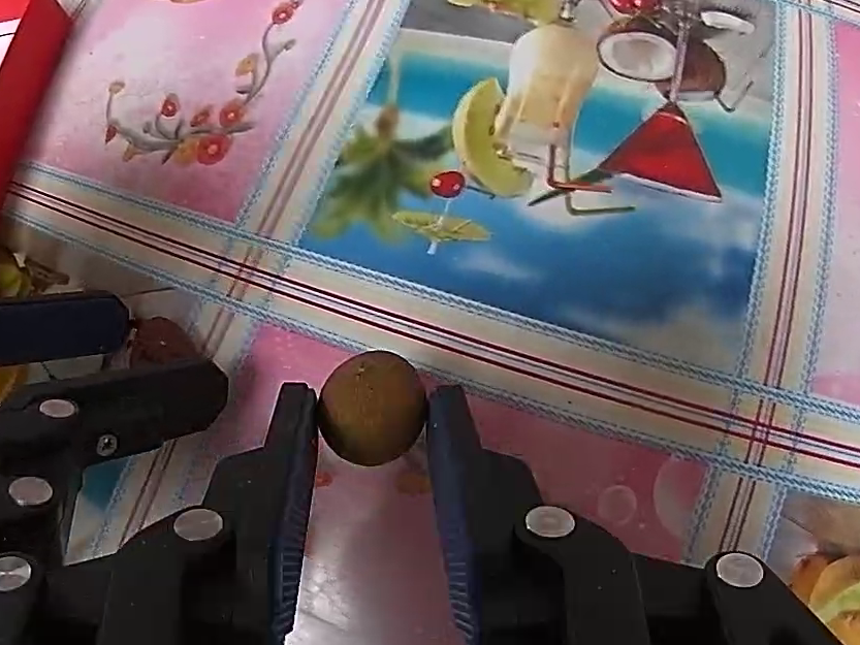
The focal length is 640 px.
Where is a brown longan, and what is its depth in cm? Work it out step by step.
Position in the image: (374, 410)
Opposite edges: (372, 352), (372, 466)
Size in the image = 466 − 352 = 114 px
True size ≈ 2.2 cm
Depth = focal length × true size / size in the image = 640 × 2.2 / 114 = 12.4 cm
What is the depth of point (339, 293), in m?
0.17
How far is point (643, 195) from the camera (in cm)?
16.0
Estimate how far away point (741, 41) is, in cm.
17.0
